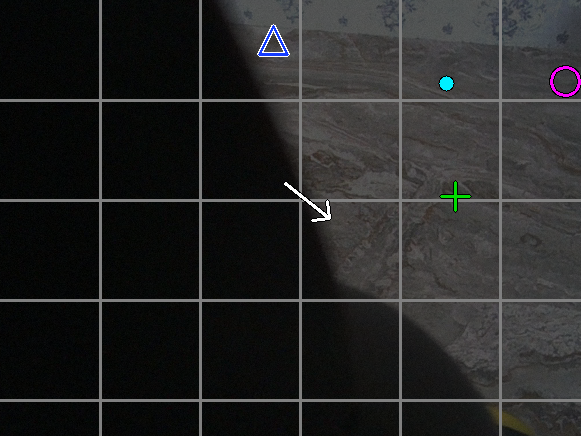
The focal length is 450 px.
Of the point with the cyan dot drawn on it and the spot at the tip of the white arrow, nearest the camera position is the spot at the tip of the white arrow.
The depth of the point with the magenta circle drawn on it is 45.8 cm.
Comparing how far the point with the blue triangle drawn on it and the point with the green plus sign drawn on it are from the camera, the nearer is the point with the green plus sign drawn on it.
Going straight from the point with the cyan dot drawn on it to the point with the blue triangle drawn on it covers 20.5 cm.
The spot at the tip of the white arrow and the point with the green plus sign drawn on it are 10.5 cm apart.
